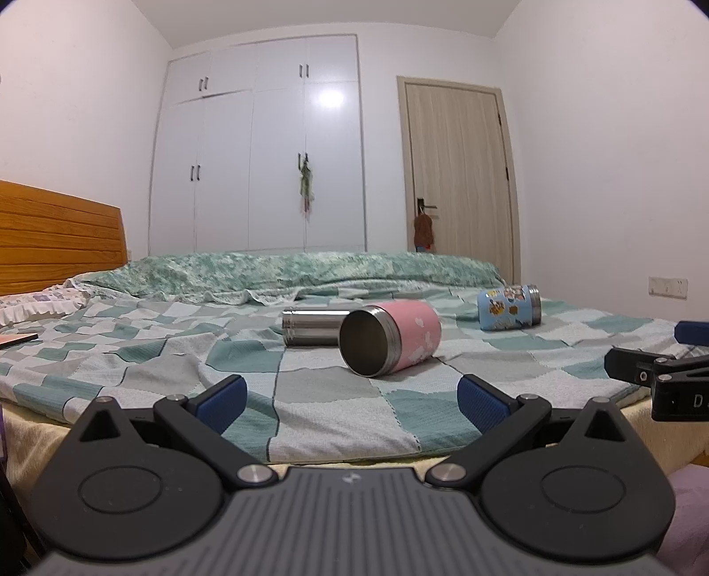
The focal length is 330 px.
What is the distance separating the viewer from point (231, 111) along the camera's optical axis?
2.25 m

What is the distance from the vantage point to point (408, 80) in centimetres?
226.7

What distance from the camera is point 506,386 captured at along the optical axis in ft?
0.93

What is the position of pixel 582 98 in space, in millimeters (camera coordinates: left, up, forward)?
(-1402, 1210, 1382)

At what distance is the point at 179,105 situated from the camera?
2228 millimetres

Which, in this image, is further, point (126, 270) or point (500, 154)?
point (500, 154)

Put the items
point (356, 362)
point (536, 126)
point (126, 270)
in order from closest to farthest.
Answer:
1. point (356, 362)
2. point (126, 270)
3. point (536, 126)

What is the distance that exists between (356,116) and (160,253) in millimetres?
1882

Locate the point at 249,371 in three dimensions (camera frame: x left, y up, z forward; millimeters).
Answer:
(125, -90, 379)

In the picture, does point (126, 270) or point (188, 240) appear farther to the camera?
point (188, 240)

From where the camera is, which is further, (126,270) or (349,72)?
(349,72)

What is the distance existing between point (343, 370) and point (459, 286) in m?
0.88

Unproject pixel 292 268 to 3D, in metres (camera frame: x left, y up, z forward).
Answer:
(0.226, 0.103, 1.218)

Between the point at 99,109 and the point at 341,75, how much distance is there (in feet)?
6.14

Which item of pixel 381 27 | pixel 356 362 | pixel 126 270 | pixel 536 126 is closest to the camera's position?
pixel 356 362

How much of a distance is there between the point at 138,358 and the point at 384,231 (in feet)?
6.96

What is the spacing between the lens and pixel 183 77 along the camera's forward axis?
2.21 m

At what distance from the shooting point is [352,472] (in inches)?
2.38

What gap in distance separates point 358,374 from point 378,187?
2.16 meters

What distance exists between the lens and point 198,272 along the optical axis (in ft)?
4.12

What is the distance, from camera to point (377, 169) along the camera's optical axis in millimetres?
2321

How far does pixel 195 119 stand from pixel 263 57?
0.79 metres

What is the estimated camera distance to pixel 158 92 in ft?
7.05
